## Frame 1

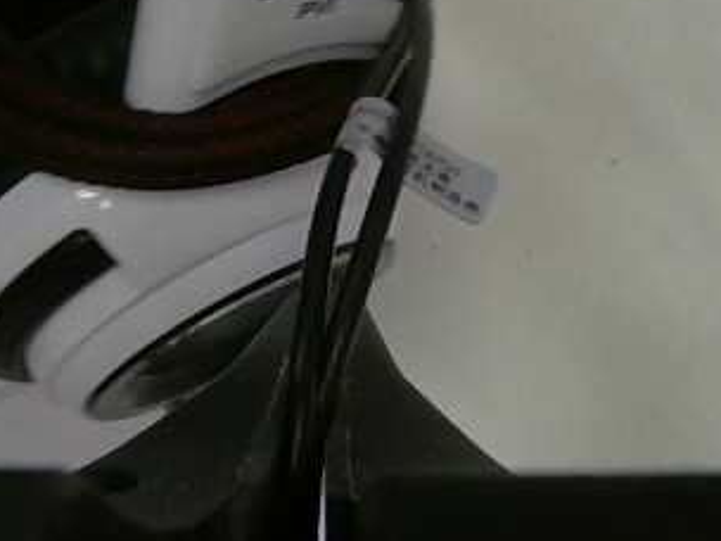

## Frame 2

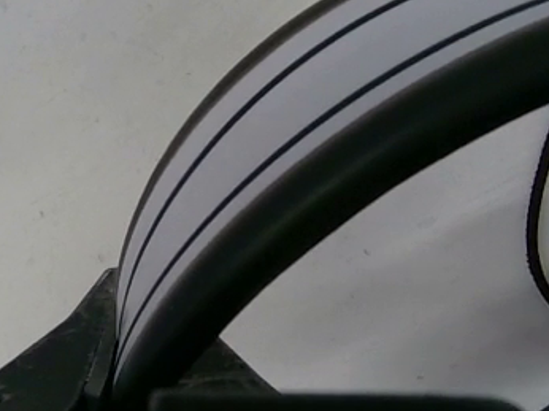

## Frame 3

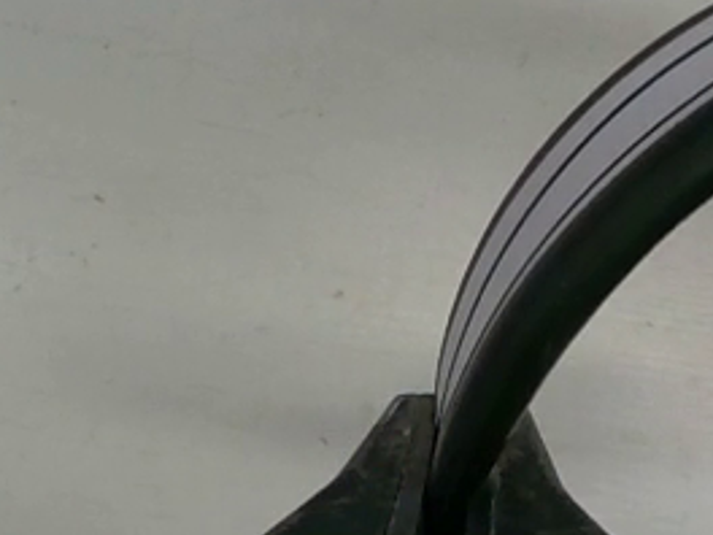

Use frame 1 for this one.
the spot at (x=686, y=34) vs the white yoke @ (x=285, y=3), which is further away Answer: the spot at (x=686, y=34)
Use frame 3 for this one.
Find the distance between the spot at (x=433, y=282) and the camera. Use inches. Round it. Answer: 16 inches
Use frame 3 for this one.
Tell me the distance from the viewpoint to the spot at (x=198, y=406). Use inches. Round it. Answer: 16 inches
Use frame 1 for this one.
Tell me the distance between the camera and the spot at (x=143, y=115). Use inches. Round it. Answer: 6 inches
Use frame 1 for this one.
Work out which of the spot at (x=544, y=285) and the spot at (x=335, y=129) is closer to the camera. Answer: the spot at (x=335, y=129)
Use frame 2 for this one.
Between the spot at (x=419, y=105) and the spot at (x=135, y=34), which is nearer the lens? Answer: the spot at (x=419, y=105)
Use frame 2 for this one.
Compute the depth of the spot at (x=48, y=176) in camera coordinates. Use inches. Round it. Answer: 13 inches
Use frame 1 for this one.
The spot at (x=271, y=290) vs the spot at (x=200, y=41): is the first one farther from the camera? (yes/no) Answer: yes
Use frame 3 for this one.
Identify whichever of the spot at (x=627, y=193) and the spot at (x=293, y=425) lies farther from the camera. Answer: the spot at (x=293, y=425)
